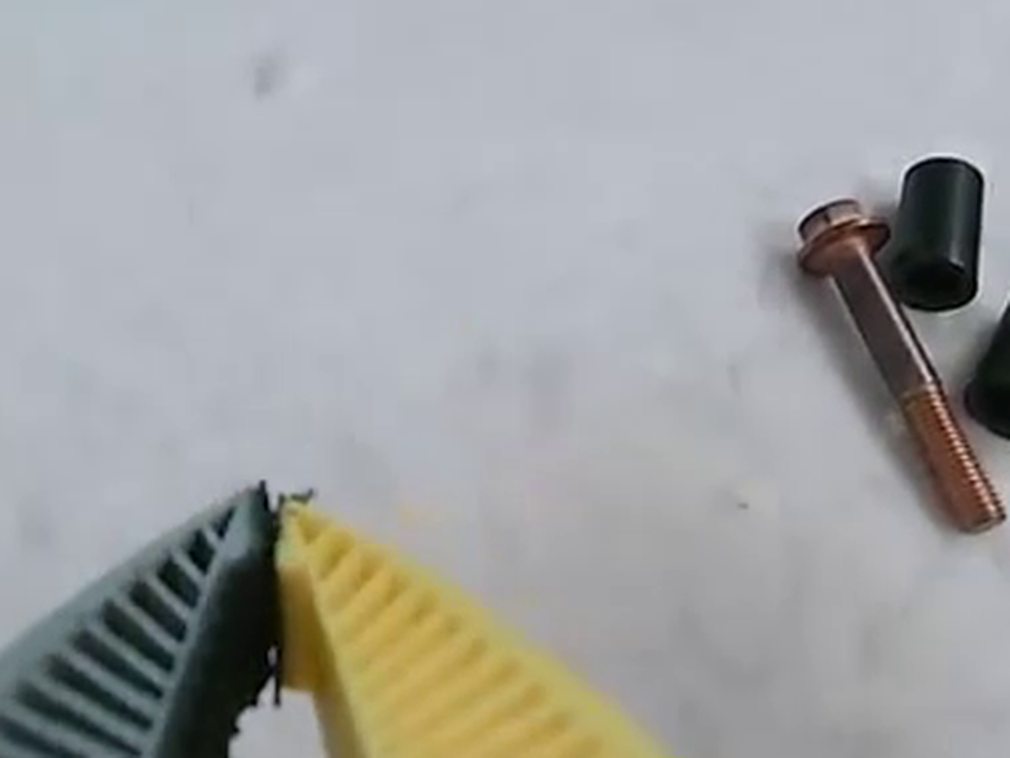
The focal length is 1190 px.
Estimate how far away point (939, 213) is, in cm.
26.1
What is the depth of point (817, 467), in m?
0.235
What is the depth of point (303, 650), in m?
0.119
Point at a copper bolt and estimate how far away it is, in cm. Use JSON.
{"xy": [841, 234], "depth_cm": 25.7}
